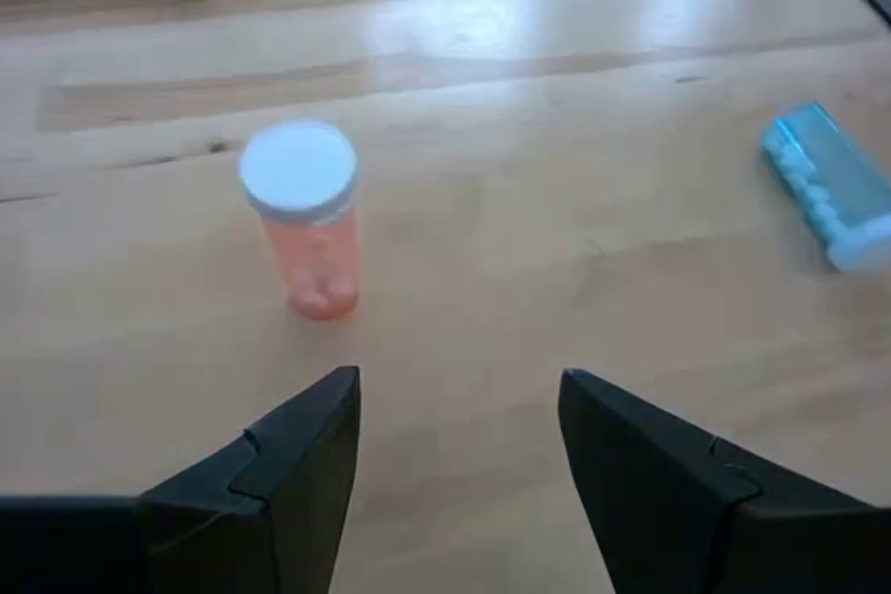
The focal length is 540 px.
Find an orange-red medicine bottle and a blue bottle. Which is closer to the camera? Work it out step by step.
Orange-red medicine bottle: at (307, 223), depth ≈ 12.0 cm
Blue bottle: at (843, 187), depth ≈ 18.0 cm
Comparison: 12.0 < 18.0
Answer: orange-red medicine bottle
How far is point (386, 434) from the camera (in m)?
0.149
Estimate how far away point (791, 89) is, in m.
0.228
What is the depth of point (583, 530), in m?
0.142
